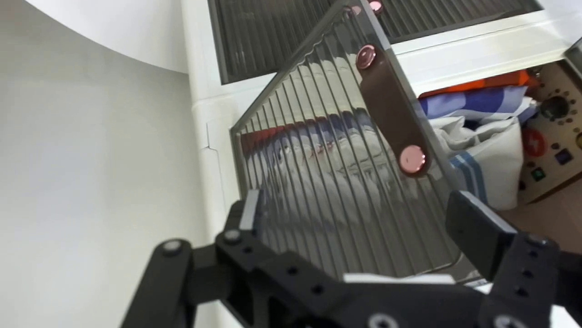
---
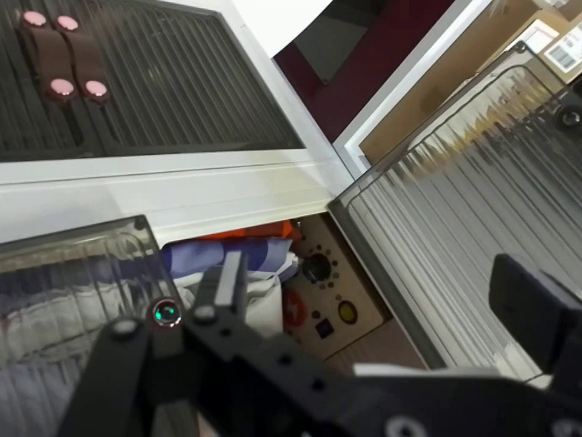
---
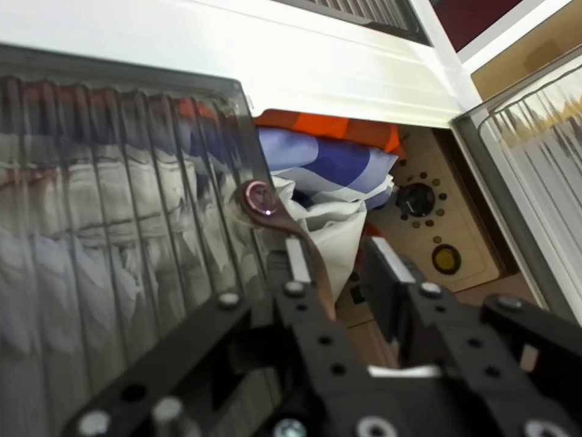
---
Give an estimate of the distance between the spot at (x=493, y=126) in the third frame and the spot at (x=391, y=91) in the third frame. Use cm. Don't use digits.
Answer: Eight centimetres.
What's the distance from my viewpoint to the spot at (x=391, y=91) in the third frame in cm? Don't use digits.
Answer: Thirty centimetres.
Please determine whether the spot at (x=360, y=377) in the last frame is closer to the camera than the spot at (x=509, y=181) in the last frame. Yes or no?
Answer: Yes.
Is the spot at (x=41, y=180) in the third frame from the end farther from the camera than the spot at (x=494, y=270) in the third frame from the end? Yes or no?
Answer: Yes.
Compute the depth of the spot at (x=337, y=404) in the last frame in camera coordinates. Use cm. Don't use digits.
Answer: Eight centimetres.
